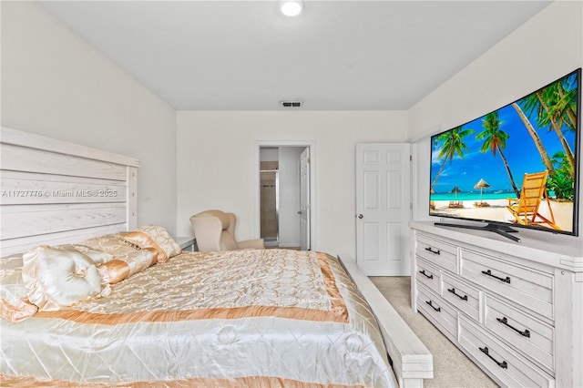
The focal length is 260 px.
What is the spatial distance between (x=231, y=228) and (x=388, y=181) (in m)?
2.35

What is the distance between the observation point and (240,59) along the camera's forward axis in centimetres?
247

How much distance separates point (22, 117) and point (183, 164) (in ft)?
7.44

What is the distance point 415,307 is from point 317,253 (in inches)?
46.2

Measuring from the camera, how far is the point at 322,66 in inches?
103

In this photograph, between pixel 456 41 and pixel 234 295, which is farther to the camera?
pixel 456 41

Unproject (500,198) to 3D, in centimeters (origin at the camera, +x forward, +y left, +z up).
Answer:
(185, -147, -3)

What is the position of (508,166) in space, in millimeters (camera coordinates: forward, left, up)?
(1779, -1465, 187)

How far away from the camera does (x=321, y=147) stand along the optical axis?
13.0 ft

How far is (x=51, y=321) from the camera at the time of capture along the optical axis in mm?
1199

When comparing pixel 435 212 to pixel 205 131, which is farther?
pixel 205 131

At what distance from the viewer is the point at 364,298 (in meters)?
1.63

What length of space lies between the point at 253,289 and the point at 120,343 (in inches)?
26.1

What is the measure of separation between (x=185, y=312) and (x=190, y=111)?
335cm

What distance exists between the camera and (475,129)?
2.10m

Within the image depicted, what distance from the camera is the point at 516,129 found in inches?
67.8

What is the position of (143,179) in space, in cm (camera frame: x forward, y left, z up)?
(304, 171, 16)

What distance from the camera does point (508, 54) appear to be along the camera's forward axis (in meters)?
2.12

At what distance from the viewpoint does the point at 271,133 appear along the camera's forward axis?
12.9 feet

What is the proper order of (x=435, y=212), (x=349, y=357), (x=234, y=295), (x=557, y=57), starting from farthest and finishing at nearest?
(x=435, y=212) > (x=557, y=57) > (x=234, y=295) > (x=349, y=357)

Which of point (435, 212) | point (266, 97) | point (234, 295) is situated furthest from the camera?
point (266, 97)

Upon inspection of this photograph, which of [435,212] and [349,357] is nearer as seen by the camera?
[349,357]

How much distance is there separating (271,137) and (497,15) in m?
2.74
